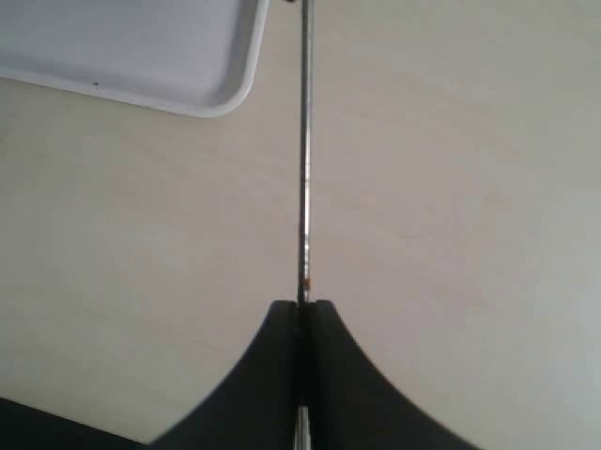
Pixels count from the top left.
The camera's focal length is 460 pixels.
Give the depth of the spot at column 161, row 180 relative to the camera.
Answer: About 30.7 centimeters
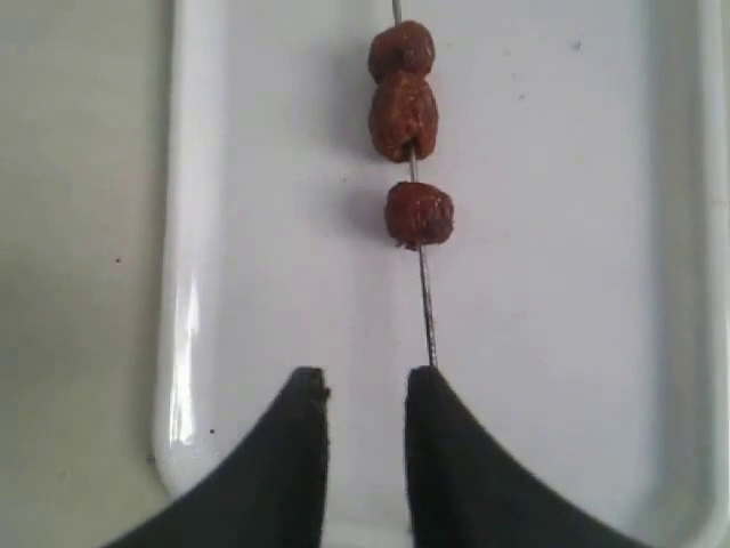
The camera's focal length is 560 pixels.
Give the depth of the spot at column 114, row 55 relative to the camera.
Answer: About 25.0 centimeters
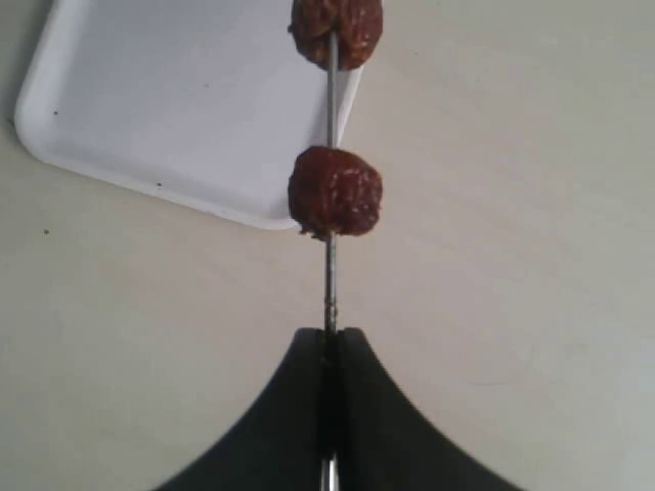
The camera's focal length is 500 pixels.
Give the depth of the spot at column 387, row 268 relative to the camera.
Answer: About 30.6 centimeters
